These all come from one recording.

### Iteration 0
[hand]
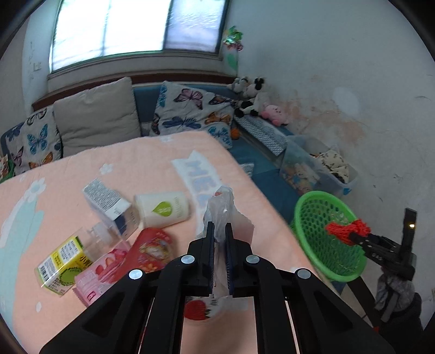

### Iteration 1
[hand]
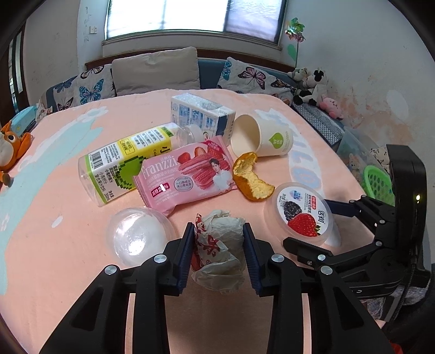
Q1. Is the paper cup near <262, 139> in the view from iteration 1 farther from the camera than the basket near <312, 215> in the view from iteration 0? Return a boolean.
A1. false

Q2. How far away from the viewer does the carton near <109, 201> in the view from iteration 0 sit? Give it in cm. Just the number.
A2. 22.7

